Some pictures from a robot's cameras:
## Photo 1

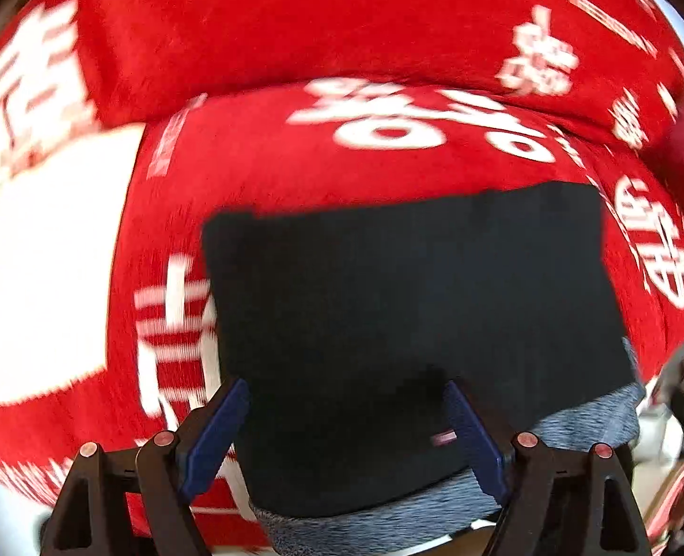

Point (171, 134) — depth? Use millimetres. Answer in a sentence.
The camera is separated from point (171, 134) by 293 millimetres.
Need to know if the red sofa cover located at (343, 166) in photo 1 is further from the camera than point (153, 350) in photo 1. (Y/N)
Y.
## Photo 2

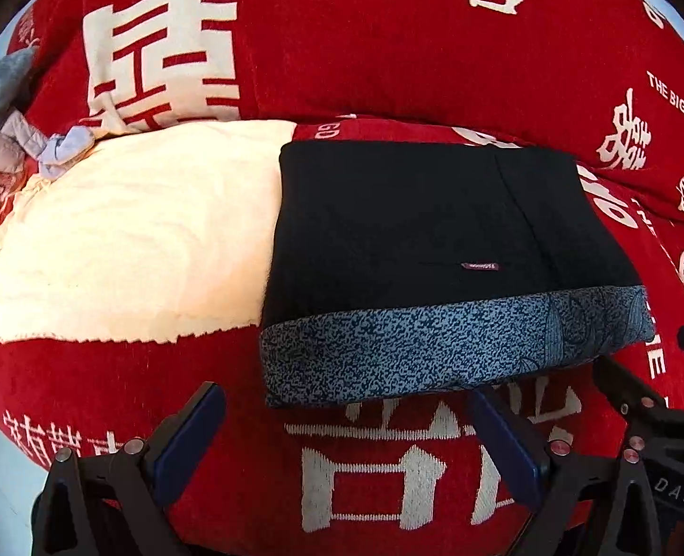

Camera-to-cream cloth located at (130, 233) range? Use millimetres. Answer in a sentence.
The range from the camera to the cream cloth located at (130, 233) is 243 millimetres.
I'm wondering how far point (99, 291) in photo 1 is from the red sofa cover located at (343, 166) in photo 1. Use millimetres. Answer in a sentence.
Taking depth into account, the red sofa cover located at (343, 166) in photo 1 and point (99, 291) in photo 1 are 258 millimetres apart.
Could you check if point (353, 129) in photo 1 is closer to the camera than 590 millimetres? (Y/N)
Y.
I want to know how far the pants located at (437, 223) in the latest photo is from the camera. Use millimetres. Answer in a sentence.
From the lens, the pants located at (437, 223) in the latest photo is about 160 millimetres away.
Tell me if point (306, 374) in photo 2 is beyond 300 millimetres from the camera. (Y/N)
N.
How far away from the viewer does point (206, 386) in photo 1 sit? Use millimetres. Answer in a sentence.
The image puts point (206, 386) in photo 1 at a depth of 178 millimetres.
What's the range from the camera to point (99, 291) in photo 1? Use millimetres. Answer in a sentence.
Seen from the camera, point (99, 291) in photo 1 lies at a depth of 201 millimetres.
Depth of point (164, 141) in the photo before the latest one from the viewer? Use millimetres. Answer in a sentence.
The depth at point (164, 141) in the photo before the latest one is 287 millimetres.
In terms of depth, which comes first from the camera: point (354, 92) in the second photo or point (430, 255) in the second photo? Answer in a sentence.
Between point (354, 92) in the second photo and point (430, 255) in the second photo, the lens is nearest to point (430, 255) in the second photo.
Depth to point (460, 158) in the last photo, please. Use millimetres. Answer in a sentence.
The z-distance from the camera to point (460, 158) in the last photo is 196 millimetres.
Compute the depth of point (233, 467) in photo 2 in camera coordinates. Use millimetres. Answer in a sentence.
Point (233, 467) in photo 2 appears at a camera distance of 143 millimetres.
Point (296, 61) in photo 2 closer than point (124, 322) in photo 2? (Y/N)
N.
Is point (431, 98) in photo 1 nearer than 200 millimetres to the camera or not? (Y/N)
N.
